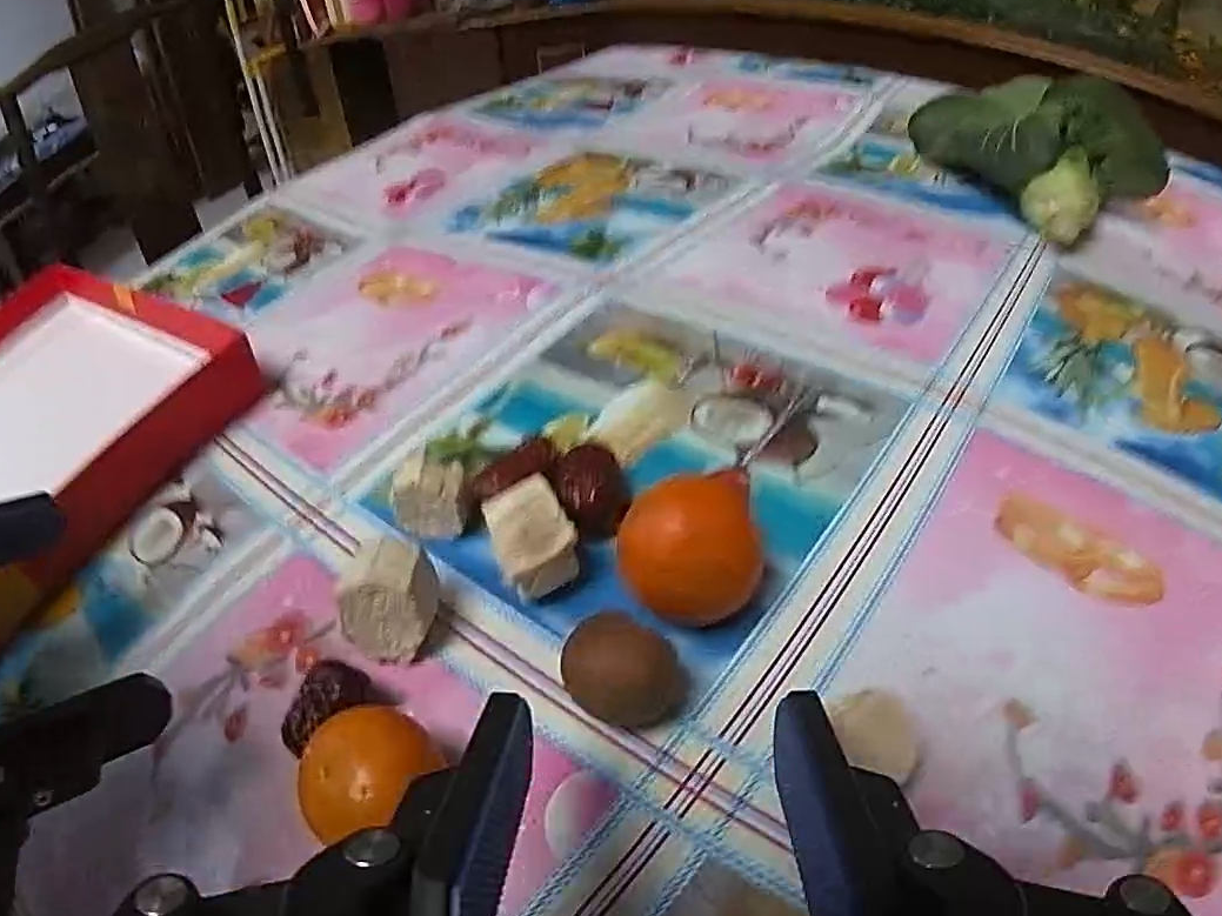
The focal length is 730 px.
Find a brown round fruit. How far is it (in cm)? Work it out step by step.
Pixel: (620, 672)
Endpoints: (567, 640), (679, 705)
Size in pixels = sqrt((679 - 567)^2 + (705 - 640)^2) = 129 px
Physical size: about 2.6 cm
Distance = focal length * physical size / size in pixels = 730 * 2.6 / 129 = 14.7 cm
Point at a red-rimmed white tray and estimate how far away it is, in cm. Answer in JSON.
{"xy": [78, 390], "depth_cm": 26.1}
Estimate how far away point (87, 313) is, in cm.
31.5
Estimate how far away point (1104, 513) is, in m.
0.18
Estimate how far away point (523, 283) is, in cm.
28.3
